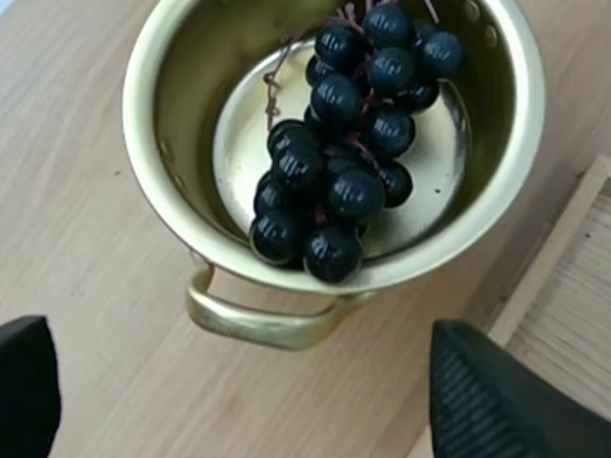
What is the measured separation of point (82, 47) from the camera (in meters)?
0.361

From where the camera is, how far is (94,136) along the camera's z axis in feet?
1.134

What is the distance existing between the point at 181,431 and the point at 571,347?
170mm

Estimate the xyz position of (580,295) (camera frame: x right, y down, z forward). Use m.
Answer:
(0.118, 0.028, 0.291)

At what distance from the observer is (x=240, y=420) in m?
0.301

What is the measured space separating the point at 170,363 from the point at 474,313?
0.137 metres

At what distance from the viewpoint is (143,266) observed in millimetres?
324

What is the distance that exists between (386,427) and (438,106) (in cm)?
14.9

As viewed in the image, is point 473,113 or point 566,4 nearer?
point 473,113

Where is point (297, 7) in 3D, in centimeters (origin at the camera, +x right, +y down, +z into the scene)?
(-0.4, -10.7, 31.9)

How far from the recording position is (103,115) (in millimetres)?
348

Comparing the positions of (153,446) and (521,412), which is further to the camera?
(153,446)

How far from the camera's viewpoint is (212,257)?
0.247m

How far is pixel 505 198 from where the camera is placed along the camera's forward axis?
24.2 centimetres

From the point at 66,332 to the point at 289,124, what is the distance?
14.5 cm

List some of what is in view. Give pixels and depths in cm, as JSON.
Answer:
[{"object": "open pot", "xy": [162, 113], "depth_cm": 28.1}, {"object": "grapes", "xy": [348, 150], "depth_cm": 27.1}]

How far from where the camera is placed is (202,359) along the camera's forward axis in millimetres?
310

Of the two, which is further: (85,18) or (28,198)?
(85,18)
